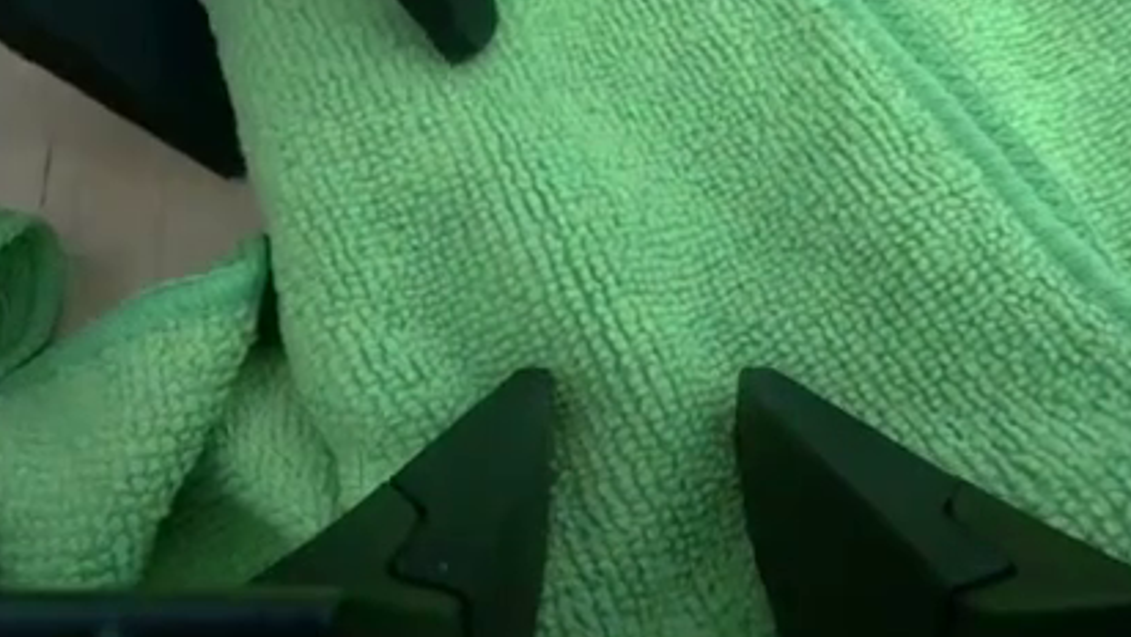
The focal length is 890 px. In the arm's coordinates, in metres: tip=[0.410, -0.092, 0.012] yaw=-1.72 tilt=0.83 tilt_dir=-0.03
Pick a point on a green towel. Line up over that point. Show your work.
Green towel: pixel (649, 339)
Spot straight below the gripper: (660, 400)
Error right in the picture: about -0.001 m
Error up in the picture: about 0.007 m
Picture right, in the arm's axes = (cos(yaw), sin(yaw)) = (cos(-1.72), sin(-1.72)) = (-0.149, -0.989)
Picture up, in the arm's axes = (-sin(yaw), cos(yaw)) = (0.989, -0.149)
Move = error right * picture right + error up * picture up = -0.001 * (-0.149, -0.989) + 0.007 * (0.989, -0.149) = (0.007, 0.000) m
New position = tip + move = (0.410, -0.092) + (0.007, 0.000) = (0.417, -0.092) m
Distance to move = sqrt(0.007^2 + 0.000^2) = 0.007 m
Lined up to begin with (within 0.02 m)? 0.007 < 0.02, so yes
